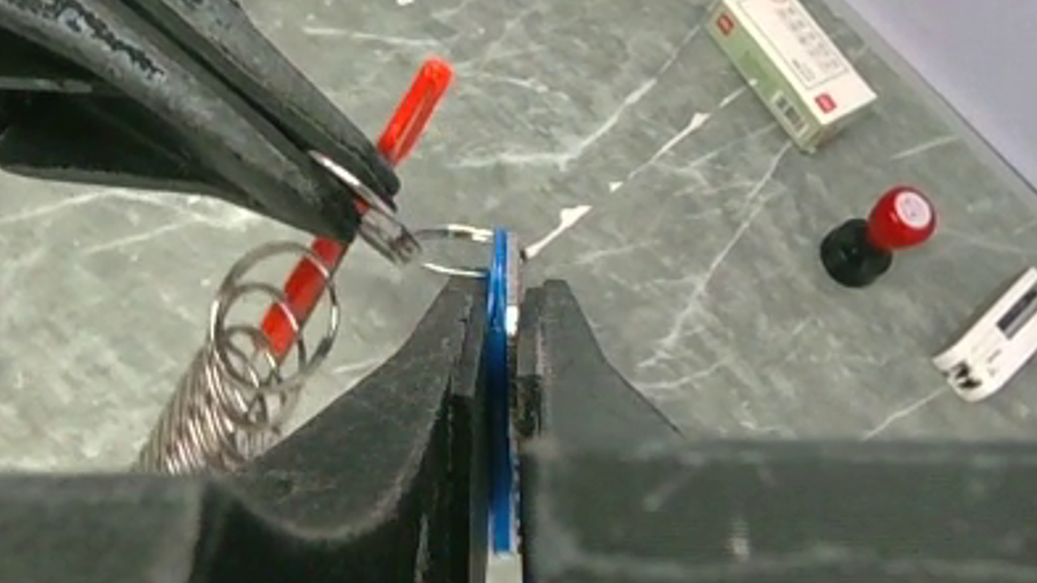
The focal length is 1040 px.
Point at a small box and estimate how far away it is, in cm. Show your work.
Position in the image: (763, 30)
Opposite edges: (753, 86), (821, 32)
Span in the image = sqrt((821 - 753)^2 + (86 - 32)^2) = 87 px
Real span ≈ 5.9 cm
Distance = focal length * real span / span in the image = 1040 * 5.9 / 87 = 70.5 cm
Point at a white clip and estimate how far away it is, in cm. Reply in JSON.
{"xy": [1017, 323], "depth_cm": 65.0}
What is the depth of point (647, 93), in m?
0.68
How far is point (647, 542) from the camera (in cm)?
3.4
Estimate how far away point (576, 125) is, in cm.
65.6
